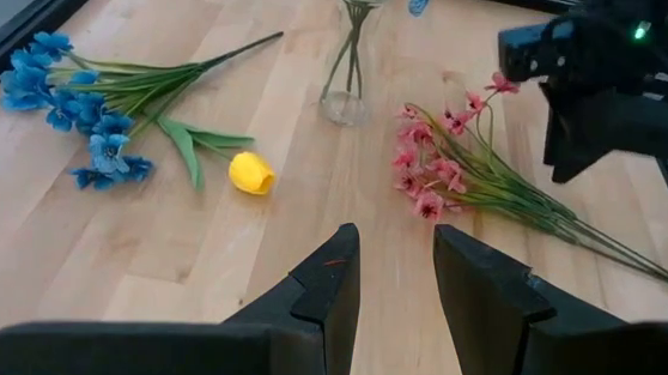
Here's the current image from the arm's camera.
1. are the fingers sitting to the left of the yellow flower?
no
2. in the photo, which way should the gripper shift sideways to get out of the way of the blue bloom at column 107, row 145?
right
